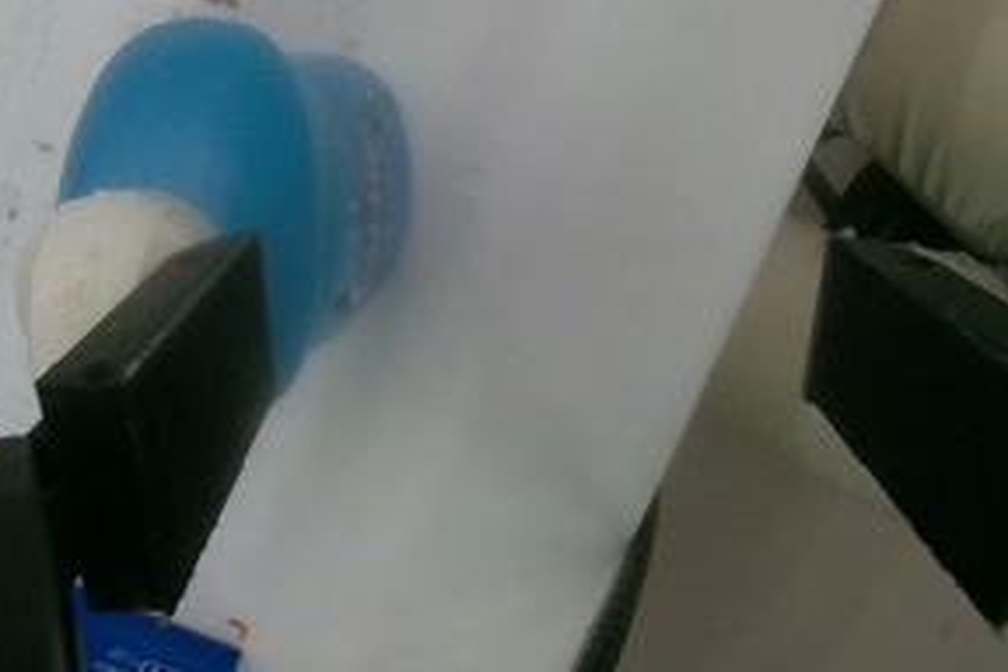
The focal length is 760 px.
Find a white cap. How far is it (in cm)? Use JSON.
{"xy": [92, 271], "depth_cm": 9.9}
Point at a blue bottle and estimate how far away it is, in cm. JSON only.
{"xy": [250, 180], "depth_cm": 14.1}
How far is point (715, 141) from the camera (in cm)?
29.7
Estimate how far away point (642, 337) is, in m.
0.311
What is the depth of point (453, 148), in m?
0.301
